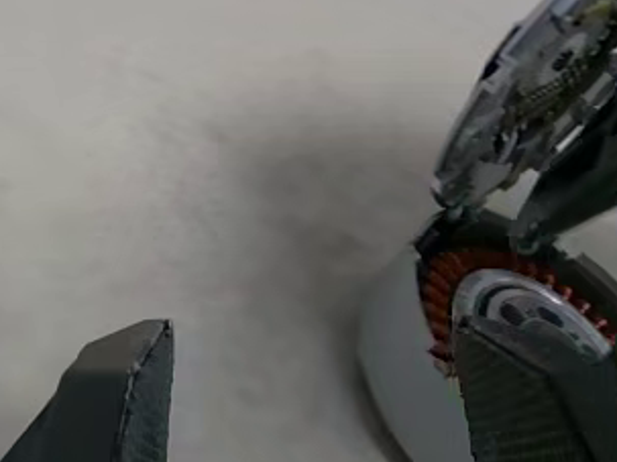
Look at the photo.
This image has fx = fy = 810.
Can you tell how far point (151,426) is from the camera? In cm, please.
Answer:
About 8.4 centimetres
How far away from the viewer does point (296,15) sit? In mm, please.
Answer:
About 324 millimetres
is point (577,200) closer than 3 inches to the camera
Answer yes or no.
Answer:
No
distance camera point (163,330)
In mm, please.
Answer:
About 104 millimetres
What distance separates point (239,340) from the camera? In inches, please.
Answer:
About 7.5 inches
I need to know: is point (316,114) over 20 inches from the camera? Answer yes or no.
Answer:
No
